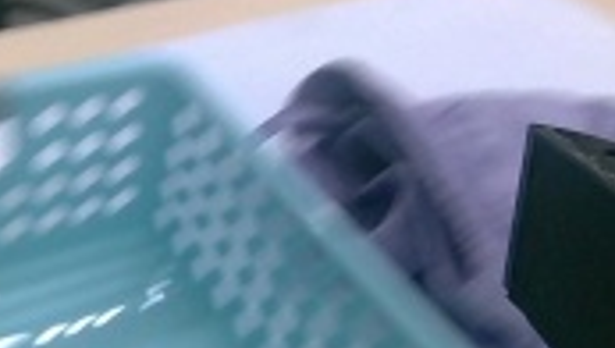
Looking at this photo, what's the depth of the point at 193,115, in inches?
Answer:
about 11.1 inches
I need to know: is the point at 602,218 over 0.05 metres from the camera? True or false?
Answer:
true
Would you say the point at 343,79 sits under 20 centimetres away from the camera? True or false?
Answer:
false
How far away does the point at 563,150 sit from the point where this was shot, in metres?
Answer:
about 0.102 metres
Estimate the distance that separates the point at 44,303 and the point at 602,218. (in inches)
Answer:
about 9.5 inches
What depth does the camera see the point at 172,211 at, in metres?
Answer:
about 0.308 metres
